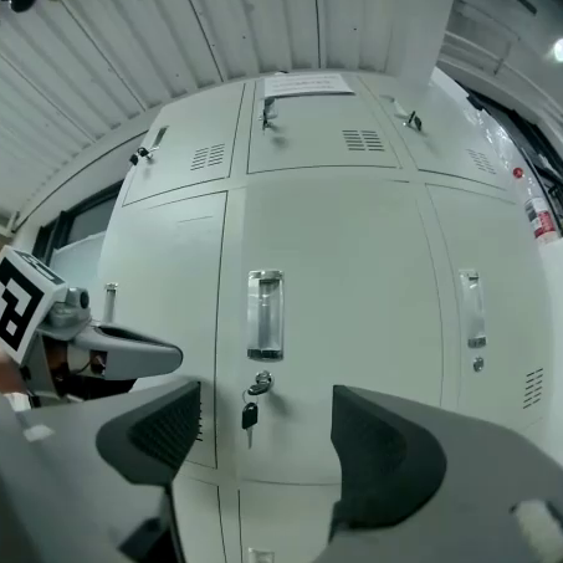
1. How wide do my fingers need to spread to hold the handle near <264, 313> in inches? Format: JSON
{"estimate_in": 1.7}
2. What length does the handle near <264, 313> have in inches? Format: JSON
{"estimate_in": 4.4}
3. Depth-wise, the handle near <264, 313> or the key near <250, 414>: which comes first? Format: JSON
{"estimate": "key"}
